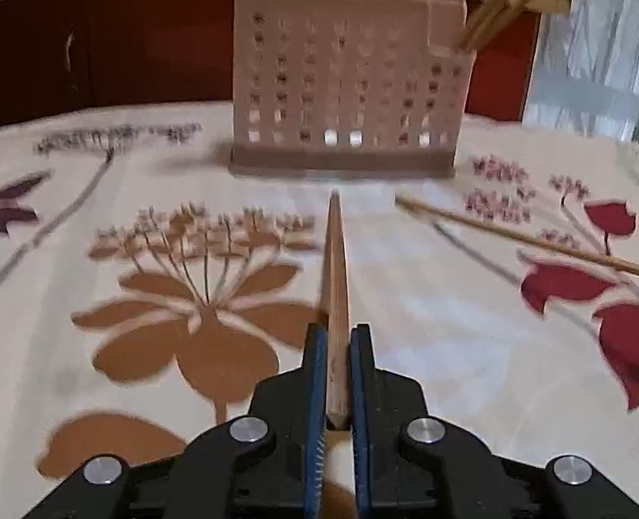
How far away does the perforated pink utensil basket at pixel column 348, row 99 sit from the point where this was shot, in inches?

12.7 in.

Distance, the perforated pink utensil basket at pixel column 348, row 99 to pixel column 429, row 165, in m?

0.090 m.

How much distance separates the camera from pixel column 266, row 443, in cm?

7.5 cm.

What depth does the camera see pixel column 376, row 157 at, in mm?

353 mm.

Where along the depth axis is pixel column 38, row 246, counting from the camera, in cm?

25.2 cm.

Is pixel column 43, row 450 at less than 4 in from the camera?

No.

